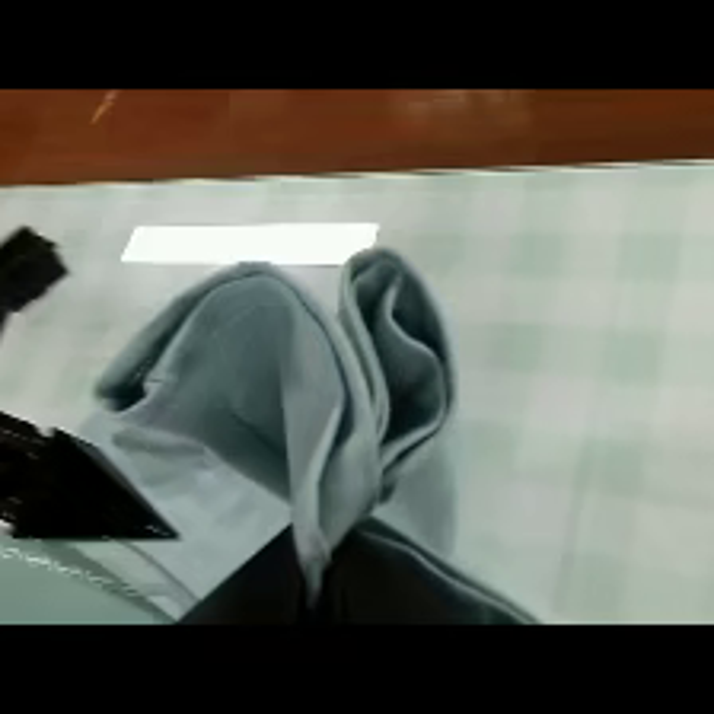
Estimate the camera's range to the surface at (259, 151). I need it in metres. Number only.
0.698
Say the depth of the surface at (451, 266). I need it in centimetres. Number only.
55.6
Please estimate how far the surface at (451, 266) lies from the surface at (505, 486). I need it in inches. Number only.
7.1
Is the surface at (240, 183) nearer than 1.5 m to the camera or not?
Yes
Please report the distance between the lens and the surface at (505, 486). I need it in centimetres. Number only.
46.7
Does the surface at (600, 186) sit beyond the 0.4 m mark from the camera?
Yes
